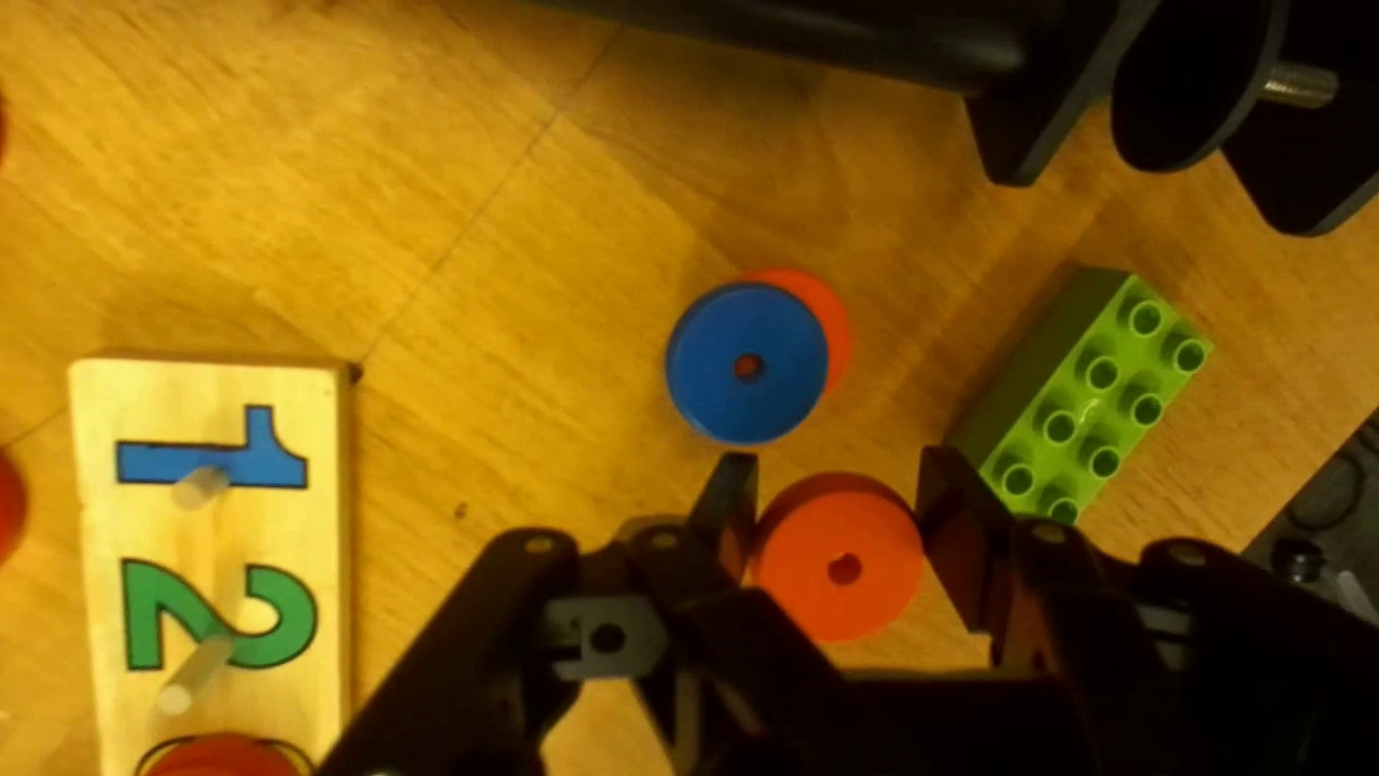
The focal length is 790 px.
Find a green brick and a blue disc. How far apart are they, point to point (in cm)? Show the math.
Green brick: pixel (1077, 409), depth ~ 19.0 cm
Blue disc: pixel (742, 361), depth ~ 17.6 cm
Offset across the image ~ 8.2 cm
Depth offset = 19.0 - 17.6 = 1.4 cm
Distance = sqrt(offset across the image**2 + depth offset**2) = sqrt(8.2**2 + 1.4**2) = 8.3 cm
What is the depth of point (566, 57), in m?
0.17
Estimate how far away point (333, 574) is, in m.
0.18
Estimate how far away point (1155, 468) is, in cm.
22.0
